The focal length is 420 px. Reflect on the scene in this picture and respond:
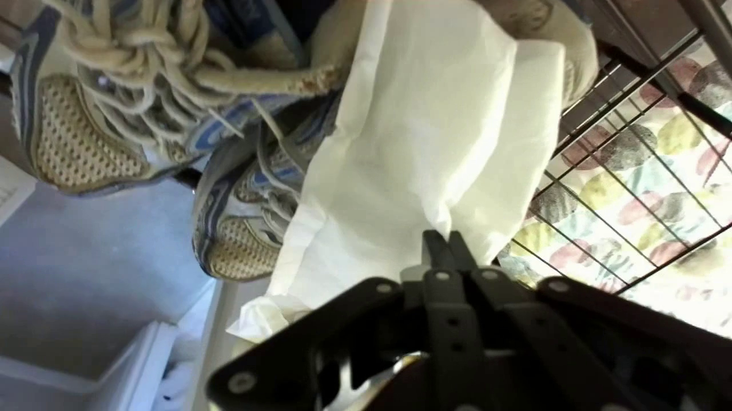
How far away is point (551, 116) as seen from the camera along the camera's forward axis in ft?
0.52

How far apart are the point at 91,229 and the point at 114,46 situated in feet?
5.81

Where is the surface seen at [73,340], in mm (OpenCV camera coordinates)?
(-1422, 636, 2018)

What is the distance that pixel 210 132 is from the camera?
0.634ft

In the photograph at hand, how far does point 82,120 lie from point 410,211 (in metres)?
0.16

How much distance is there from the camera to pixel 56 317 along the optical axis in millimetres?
1893

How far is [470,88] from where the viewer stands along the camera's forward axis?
0.15 m

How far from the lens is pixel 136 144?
20.0 cm

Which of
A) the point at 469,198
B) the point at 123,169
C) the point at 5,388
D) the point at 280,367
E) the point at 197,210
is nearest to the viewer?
the point at 280,367

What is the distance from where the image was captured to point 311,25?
168mm

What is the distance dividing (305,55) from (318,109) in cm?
3.3

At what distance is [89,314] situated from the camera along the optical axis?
6.279 feet

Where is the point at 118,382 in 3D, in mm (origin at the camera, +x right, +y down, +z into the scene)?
(-1200, 832, 2005)

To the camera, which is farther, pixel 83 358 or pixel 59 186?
pixel 83 358

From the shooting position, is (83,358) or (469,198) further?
(83,358)

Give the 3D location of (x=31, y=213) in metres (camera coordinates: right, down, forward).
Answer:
(-1.226, 0.017, 1.523)

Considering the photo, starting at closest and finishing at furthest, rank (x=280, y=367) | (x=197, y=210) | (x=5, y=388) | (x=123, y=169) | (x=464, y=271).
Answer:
(x=280, y=367)
(x=464, y=271)
(x=123, y=169)
(x=197, y=210)
(x=5, y=388)

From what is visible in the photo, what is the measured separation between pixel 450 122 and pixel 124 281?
2.00 meters

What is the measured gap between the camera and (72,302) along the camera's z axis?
1850 millimetres

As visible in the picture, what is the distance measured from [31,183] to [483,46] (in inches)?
69.76

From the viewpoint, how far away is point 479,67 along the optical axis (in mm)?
147

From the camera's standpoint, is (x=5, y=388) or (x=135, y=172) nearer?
(x=135, y=172)

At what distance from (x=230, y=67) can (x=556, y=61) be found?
0.12 meters
